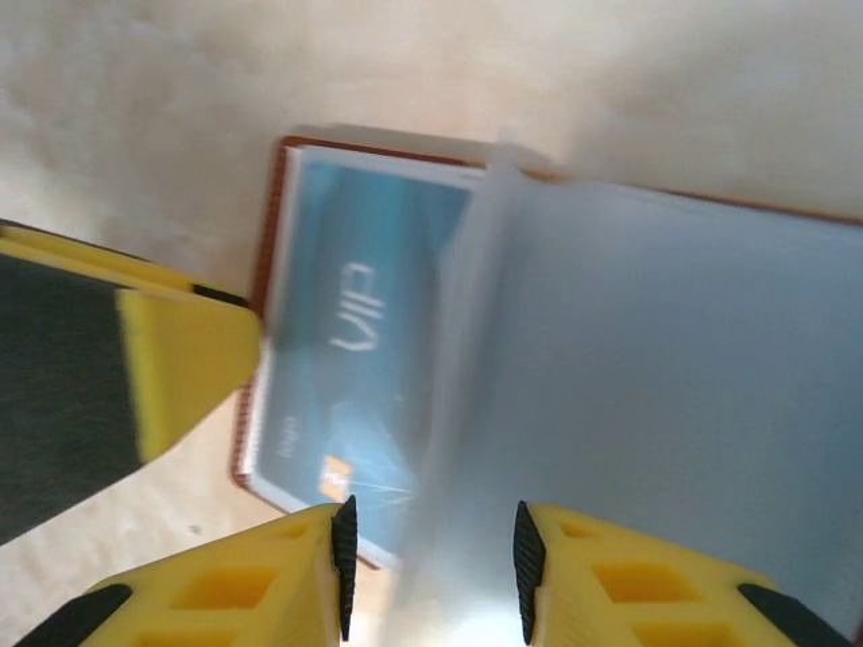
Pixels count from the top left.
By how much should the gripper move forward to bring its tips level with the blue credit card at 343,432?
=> Something like 3.8 cm.
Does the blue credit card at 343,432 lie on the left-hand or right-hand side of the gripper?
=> Confirmed: left.
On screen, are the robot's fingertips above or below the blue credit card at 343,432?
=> The robot's fingertips appear below the blue credit card at 343,432 in the photo.
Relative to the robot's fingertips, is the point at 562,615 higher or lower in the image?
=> In the image, the point at 562,615 appears lower than the robot's fingertips.
